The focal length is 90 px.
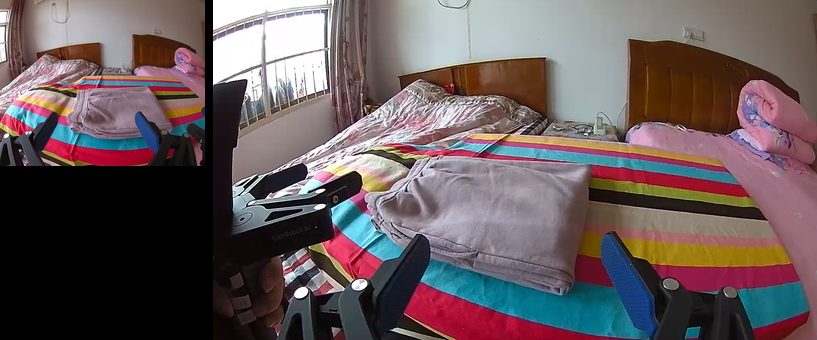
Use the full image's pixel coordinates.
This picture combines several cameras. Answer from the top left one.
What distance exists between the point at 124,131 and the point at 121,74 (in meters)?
1.284

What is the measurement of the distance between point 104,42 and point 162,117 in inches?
66.26

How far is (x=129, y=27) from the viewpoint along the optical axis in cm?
149.8

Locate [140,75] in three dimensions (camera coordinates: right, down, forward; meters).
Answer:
(0.555, -0.117, 1.300)

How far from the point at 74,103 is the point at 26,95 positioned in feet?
1.049

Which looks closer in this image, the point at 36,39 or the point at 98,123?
the point at 98,123

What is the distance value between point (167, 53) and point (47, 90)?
1.969 m

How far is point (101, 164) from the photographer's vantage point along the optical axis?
0.162 m

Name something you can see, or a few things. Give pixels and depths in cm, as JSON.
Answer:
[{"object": "pants", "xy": [116, 111], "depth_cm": 28.4}, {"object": "striped blanket", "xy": [97, 147], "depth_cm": 20.8}]

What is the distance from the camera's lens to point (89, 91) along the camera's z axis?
0.387m

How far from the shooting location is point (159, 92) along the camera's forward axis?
45.8 centimetres

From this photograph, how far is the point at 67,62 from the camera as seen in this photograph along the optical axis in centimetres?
155.7

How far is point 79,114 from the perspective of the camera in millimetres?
252

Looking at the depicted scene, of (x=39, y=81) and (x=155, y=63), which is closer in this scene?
(x=39, y=81)

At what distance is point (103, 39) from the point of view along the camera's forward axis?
5.360 ft

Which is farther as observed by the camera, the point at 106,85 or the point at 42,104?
the point at 106,85

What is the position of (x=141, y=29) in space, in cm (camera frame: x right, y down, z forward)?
(76.3, -103.3, 148.5)

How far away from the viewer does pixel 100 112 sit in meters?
0.276
